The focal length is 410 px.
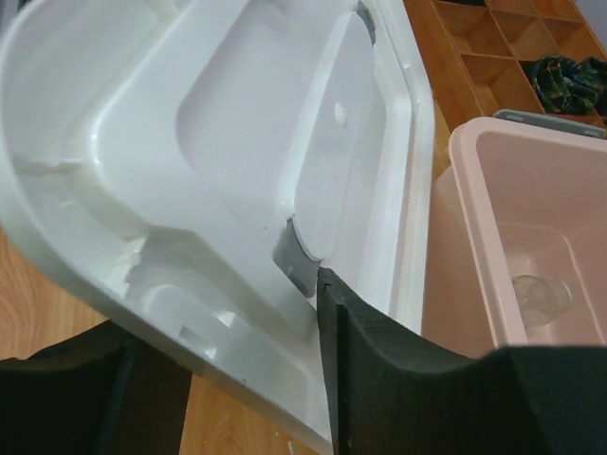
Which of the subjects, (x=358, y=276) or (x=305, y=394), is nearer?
(x=305, y=394)

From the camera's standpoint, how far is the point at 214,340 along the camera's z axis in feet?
0.333

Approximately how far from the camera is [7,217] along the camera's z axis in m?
0.071

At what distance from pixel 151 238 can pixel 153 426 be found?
0.138ft

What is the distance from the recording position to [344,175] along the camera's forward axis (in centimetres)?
19.2

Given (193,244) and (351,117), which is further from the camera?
(351,117)

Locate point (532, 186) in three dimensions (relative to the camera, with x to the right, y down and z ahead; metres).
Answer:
(0.184, -0.033, 0.340)

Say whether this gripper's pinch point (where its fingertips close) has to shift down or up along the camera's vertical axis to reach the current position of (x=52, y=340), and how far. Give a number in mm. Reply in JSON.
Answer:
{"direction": "down", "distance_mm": 58}

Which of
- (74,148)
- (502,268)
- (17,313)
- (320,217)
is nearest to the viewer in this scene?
(74,148)

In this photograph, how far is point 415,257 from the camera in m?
0.221

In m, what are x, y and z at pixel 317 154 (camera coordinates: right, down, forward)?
(0.006, -0.030, 0.170)

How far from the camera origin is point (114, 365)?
6.9cm

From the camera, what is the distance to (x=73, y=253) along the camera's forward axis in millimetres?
77

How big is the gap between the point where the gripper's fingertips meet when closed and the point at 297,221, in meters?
0.025

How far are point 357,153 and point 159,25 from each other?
0.401ft

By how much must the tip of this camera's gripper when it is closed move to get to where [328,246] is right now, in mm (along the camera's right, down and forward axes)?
(26, -11, 20)

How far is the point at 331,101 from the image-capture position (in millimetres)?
189

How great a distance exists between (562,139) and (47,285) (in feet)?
1.226

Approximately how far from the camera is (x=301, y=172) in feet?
0.515

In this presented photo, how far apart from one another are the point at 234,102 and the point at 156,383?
0.091 meters

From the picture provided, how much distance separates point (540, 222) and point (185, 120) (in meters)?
0.379

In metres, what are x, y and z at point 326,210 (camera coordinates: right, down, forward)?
(0.009, -0.007, 0.172)

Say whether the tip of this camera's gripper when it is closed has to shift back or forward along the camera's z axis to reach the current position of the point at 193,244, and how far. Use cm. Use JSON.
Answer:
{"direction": "back", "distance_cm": 5.2}

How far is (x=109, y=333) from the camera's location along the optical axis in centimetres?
8.4

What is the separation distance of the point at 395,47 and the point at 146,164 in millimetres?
225

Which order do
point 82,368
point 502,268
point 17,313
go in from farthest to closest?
point 17,313 > point 502,268 > point 82,368

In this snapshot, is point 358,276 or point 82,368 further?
point 358,276
